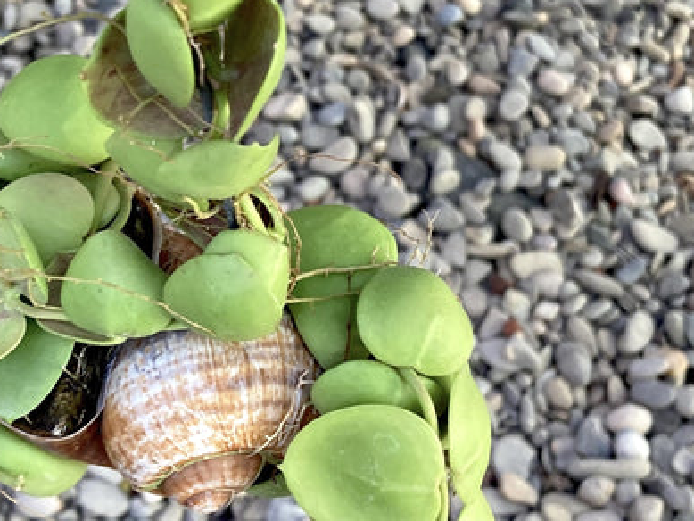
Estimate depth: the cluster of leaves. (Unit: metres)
0.502m
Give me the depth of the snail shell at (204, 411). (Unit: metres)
0.544m
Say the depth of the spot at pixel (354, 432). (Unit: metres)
0.524m
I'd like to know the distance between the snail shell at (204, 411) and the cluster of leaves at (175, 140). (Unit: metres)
0.092m
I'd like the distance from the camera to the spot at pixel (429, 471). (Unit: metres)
0.517m
